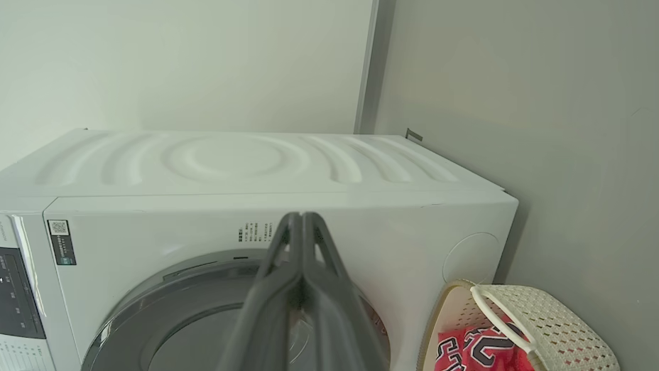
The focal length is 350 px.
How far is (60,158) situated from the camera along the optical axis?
0.558 metres

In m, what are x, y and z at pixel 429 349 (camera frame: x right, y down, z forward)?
(0.161, 0.263, 0.552)

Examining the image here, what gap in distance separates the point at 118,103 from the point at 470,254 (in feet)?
3.044

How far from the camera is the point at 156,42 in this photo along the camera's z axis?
883 mm

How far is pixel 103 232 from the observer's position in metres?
0.411

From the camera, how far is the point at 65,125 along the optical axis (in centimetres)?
88.7

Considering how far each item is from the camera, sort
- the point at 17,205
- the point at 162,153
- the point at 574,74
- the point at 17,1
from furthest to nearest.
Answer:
the point at 17,1 → the point at 162,153 → the point at 574,74 → the point at 17,205

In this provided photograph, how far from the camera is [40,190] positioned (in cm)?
43.8

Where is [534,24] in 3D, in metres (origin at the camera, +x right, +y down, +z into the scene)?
(0.313, -0.246, 0.585)

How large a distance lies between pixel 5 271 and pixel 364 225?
0.487 meters

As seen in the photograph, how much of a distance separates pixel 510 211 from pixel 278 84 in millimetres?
695

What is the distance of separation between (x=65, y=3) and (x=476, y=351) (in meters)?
1.139

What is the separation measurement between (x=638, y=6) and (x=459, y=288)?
407mm

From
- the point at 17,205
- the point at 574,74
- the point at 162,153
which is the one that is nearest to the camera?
the point at 17,205

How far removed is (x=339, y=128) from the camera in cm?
107.5

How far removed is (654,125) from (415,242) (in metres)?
0.292

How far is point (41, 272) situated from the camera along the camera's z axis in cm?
40.4

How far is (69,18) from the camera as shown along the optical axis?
2.677ft

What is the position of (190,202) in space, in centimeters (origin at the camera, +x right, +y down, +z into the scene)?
(-18.4, 2.2, 44.1)

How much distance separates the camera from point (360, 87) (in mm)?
1045

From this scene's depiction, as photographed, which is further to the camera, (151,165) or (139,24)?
(139,24)

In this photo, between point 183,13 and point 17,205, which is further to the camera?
point 183,13

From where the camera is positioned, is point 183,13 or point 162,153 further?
point 183,13
